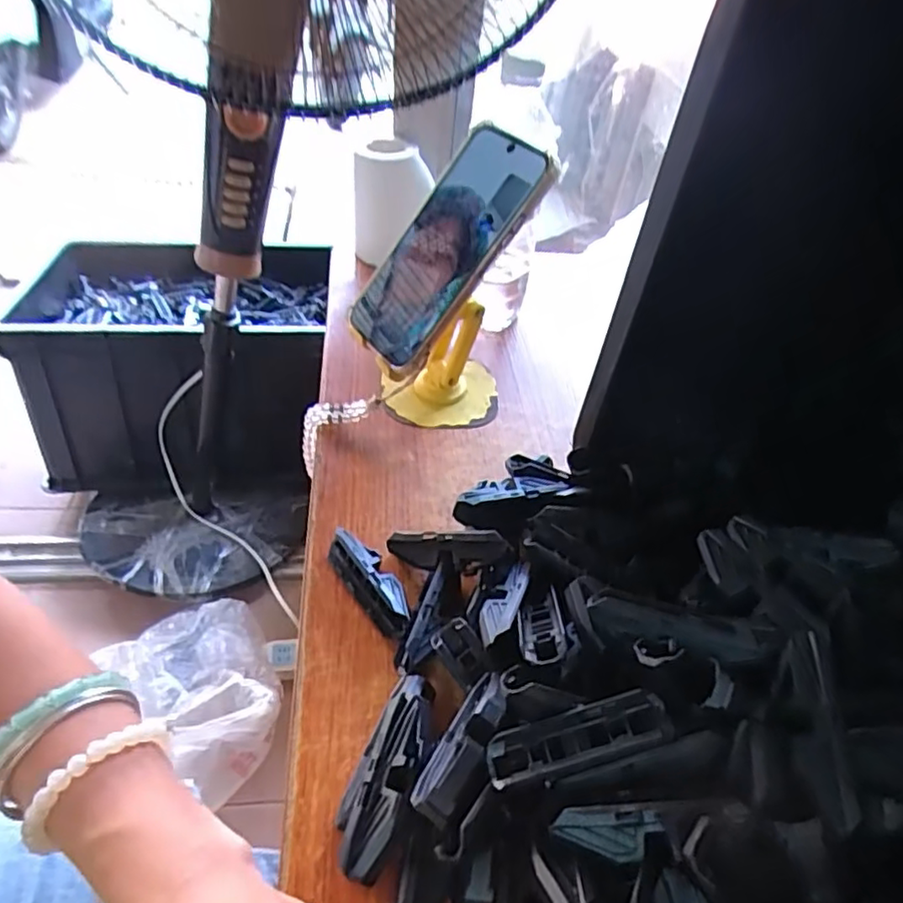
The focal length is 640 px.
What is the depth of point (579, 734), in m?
0.25
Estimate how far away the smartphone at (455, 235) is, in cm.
43.5
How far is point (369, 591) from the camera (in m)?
0.35
